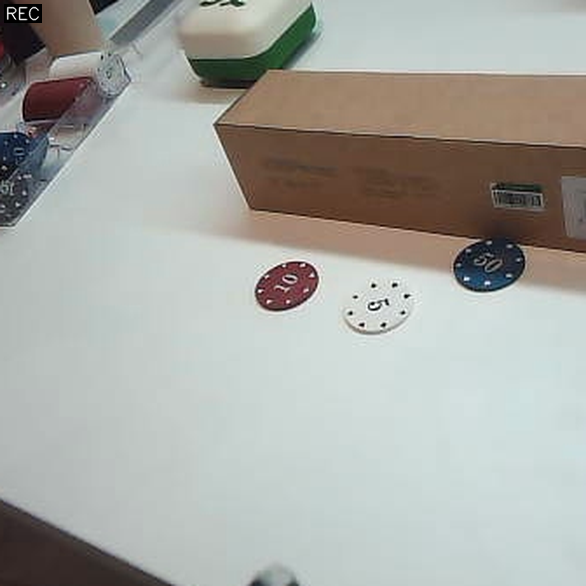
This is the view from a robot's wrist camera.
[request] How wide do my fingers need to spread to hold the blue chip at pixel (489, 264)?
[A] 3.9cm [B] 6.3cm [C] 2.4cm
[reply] A
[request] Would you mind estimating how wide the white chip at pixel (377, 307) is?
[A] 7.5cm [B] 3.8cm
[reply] B
